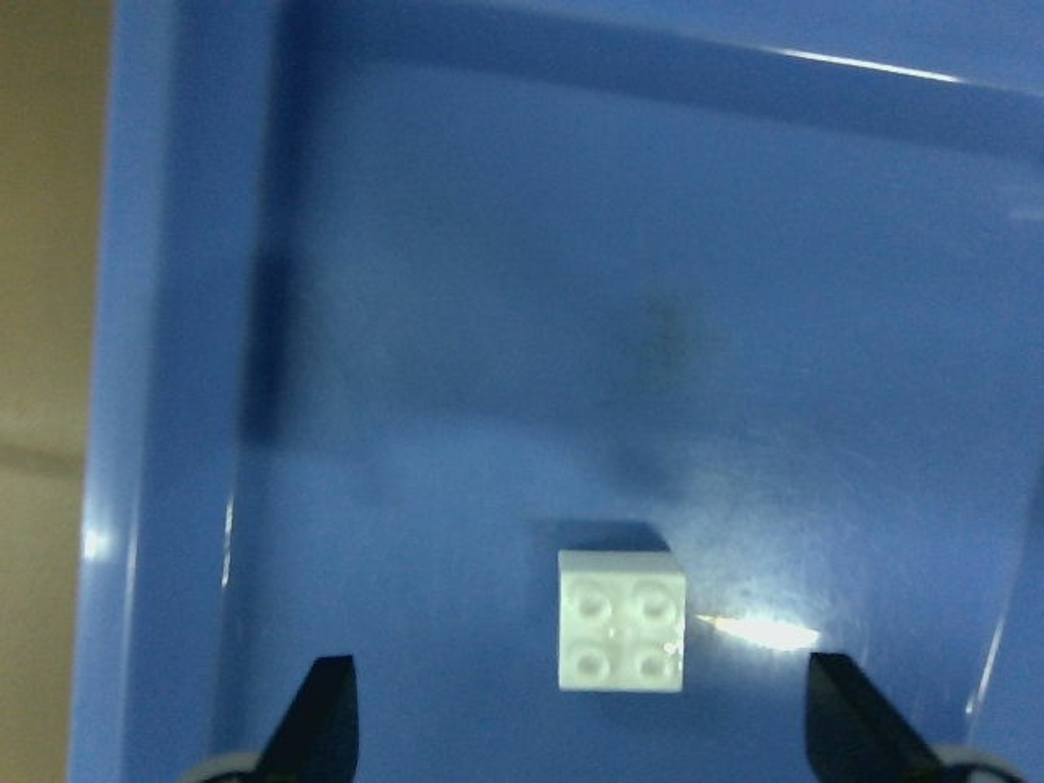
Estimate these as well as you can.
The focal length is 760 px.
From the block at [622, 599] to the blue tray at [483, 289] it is 4 inches.
